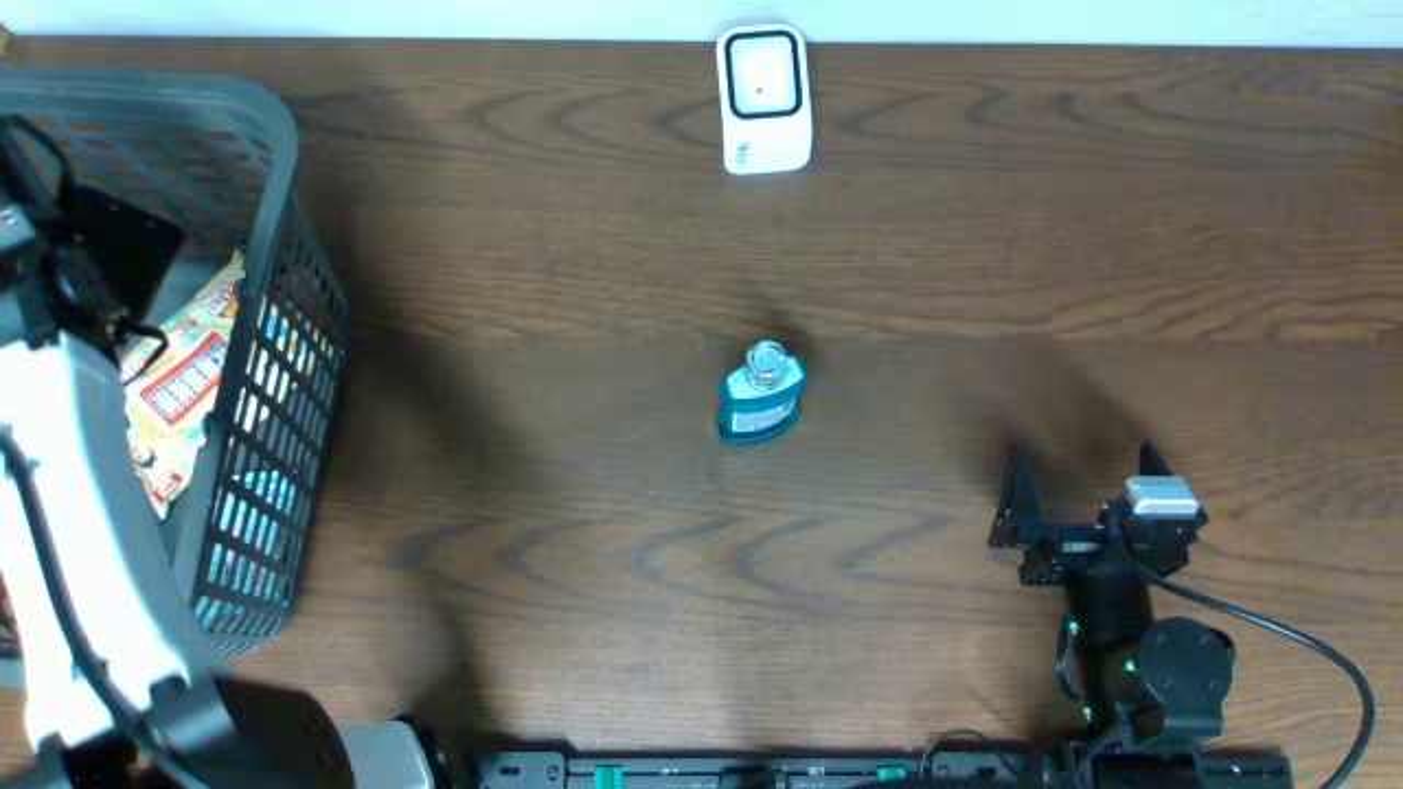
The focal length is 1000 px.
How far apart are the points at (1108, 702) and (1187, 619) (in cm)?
9.1
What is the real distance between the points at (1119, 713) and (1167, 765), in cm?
4.3
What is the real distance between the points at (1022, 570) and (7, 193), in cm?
67.9
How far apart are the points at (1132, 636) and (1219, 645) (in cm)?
4.8
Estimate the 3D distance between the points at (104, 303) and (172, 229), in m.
0.169
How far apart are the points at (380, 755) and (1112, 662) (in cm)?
46.9
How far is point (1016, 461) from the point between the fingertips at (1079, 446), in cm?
5.7
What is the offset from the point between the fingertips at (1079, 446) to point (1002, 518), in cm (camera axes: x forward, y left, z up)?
-1.0, 6.1, -5.4
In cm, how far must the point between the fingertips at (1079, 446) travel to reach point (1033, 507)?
8.8
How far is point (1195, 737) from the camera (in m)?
0.595
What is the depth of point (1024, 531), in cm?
69.9
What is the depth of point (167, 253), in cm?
66.1
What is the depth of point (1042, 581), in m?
0.741
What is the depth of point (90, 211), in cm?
64.7
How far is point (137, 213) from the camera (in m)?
0.651
